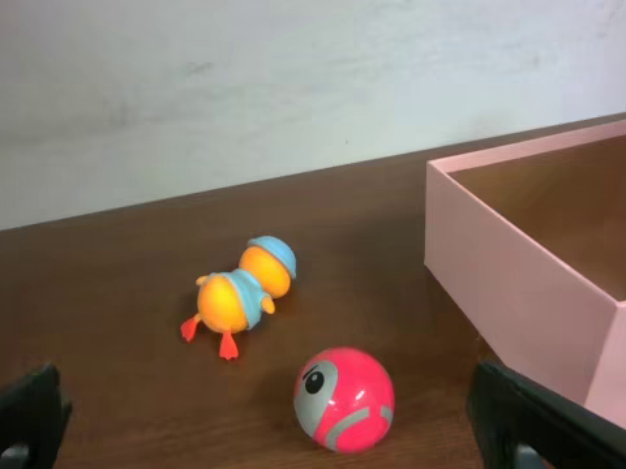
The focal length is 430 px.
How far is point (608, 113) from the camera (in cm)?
62.1
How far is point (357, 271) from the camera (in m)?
0.404
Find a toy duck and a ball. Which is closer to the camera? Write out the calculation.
Toy duck: at (236, 293), depth ≈ 33.6 cm
Ball: at (343, 396), depth ≈ 22.5 cm
Depths: 22.5 < 33.6
Closer: ball
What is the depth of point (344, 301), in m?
0.370
